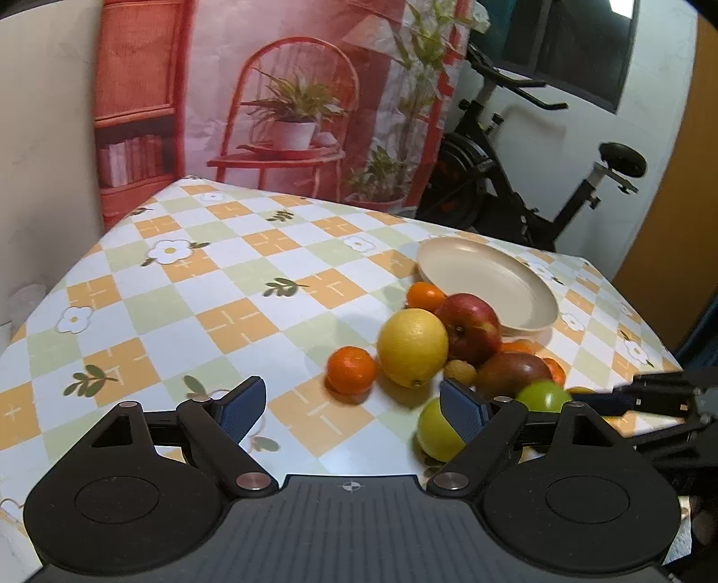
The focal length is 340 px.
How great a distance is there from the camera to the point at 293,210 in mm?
492

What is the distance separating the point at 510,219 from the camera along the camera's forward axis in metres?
1.266

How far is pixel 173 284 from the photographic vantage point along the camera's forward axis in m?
0.303

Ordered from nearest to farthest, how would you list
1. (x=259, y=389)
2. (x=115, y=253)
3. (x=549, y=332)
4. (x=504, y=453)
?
(x=504, y=453), (x=259, y=389), (x=115, y=253), (x=549, y=332)

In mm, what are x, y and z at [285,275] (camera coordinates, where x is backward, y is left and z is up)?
(-352, 70, 30)

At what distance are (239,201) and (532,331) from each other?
0.441 metres

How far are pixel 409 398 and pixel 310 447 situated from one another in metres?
0.090

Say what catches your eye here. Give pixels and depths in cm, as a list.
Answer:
- exercise bike (499, 178): 124.4 cm
- printed backdrop (286, 89): 74.1 cm

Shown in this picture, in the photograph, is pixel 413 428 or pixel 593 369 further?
pixel 593 369

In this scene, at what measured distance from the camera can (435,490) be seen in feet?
0.189

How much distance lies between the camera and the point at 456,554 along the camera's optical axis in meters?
0.040

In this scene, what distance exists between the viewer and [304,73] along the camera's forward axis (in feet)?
2.422

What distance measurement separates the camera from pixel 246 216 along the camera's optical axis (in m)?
0.446

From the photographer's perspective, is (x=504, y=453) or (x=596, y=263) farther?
(x=596, y=263)

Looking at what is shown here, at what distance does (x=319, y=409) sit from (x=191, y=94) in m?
0.735

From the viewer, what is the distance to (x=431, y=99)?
1.098m

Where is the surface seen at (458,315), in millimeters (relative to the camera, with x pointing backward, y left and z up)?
(-273, -89, -10)

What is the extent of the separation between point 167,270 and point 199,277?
0.039 meters
